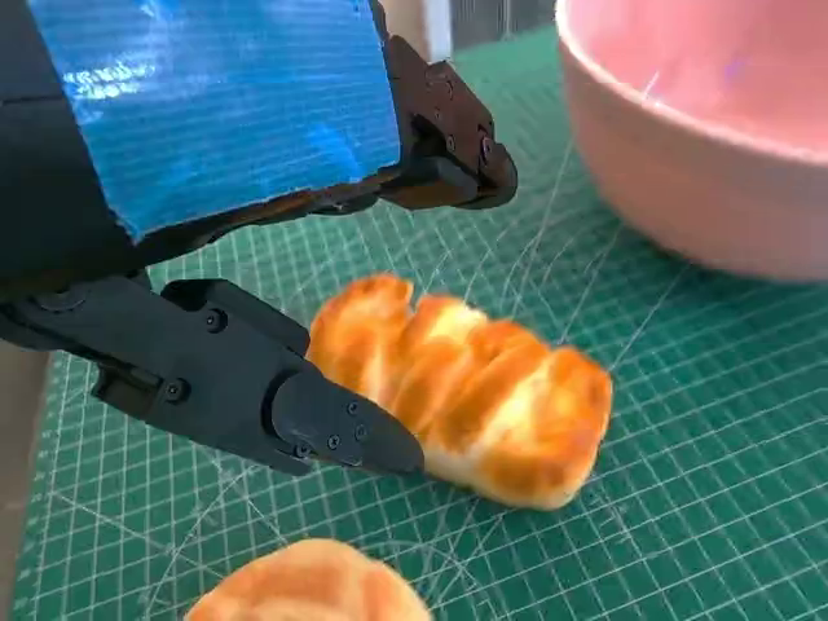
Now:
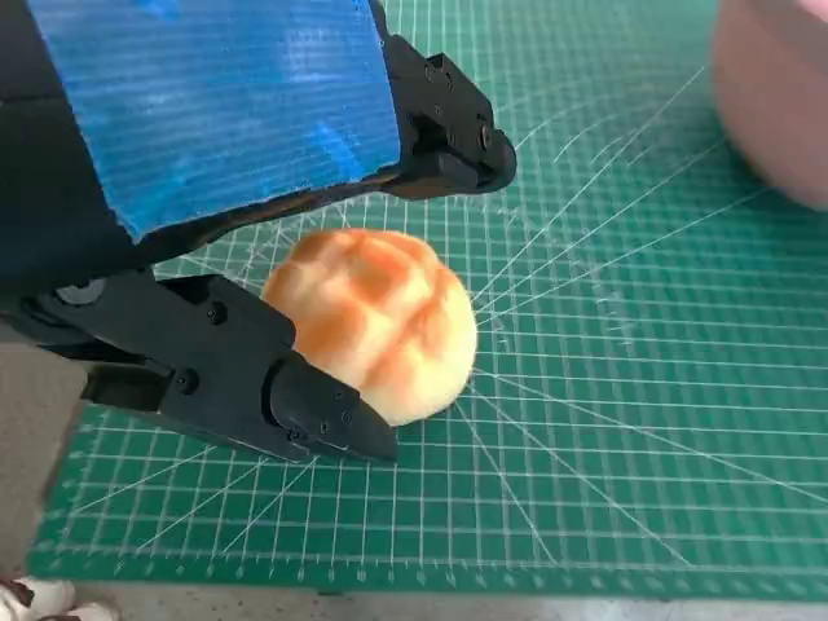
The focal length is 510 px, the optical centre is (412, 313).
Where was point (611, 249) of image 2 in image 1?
hidden
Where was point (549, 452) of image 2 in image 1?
out of view
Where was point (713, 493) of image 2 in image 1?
out of view
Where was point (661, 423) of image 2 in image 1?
out of view
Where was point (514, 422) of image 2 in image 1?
out of view
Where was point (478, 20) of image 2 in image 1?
hidden
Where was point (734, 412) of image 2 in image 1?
[785, 586]
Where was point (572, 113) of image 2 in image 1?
[462, 245]
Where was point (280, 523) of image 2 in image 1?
out of view
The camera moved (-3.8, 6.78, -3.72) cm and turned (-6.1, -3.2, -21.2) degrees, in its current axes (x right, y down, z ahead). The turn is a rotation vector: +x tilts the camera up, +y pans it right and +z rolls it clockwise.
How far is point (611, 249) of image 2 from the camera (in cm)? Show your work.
Same point in image 1: hidden, so can't triangulate
Estimated depth ~ 23.8 cm
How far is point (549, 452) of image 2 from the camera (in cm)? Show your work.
Same point in image 1: out of view, so can't triangulate
Estimated depth ~ 18.6 cm
